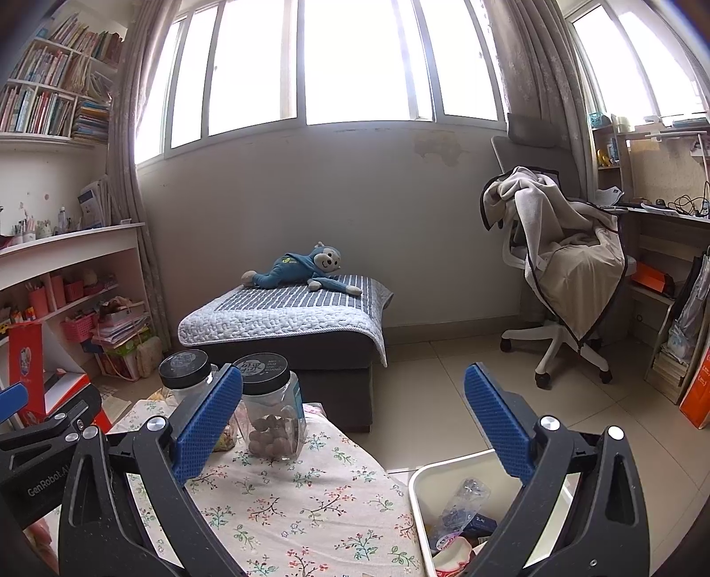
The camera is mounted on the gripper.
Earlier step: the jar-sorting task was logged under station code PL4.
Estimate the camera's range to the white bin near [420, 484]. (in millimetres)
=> 325 millimeters
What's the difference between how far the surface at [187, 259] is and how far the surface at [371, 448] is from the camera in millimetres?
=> 516 millimeters
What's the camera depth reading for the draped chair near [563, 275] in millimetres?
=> 659 millimeters
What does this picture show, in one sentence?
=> It shows a lived-in room seen from behind a pair of black and blue gripper jaws, with jars on a floral cloth, a white bin, a plush toy and an office chair with a blanket or garment over it.
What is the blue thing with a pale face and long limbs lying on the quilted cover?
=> A stuffed monkey toy
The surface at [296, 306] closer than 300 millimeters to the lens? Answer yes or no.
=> no
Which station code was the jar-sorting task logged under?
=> PL4
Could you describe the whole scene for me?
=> A bright room has wide windows with grey curtains, shelves of books on the left and a desk with an office chair on the right. A plush toy lies on a low, quilt-covered bed or bench by the wall. In front, black gripper jaws with blue pads reach over a floral cloth holding two clear jars, next to an open white bin.
